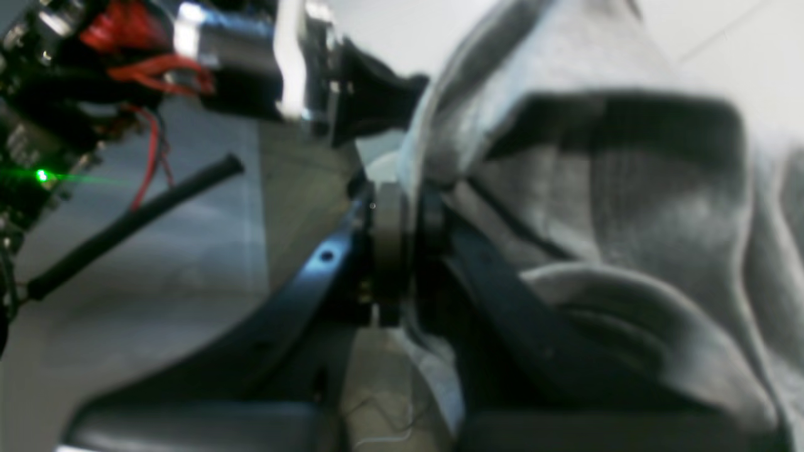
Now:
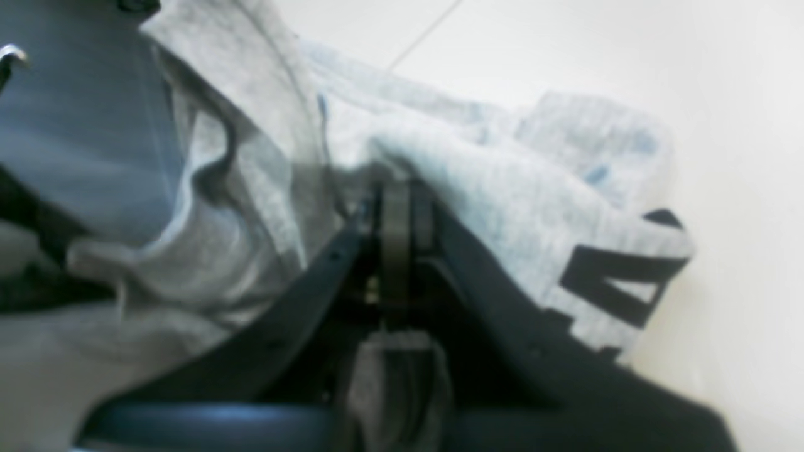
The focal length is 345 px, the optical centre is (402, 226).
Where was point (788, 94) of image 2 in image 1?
out of view
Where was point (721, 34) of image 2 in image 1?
out of view
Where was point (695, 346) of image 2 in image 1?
out of view
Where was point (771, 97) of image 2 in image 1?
out of view
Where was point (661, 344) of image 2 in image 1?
out of view
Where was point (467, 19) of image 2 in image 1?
[701, 63]
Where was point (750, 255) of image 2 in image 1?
out of view
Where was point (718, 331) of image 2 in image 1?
out of view
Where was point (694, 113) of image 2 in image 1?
out of view
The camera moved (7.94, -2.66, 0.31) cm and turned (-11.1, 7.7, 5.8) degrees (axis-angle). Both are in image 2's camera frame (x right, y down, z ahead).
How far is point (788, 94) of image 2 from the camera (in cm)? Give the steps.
Match in image 1: out of view, so can't triangulate
Depth ~ 9.8 cm
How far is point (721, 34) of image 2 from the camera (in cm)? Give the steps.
Match in image 1: out of view, so can't triangulate
Depth ~ 10.8 cm
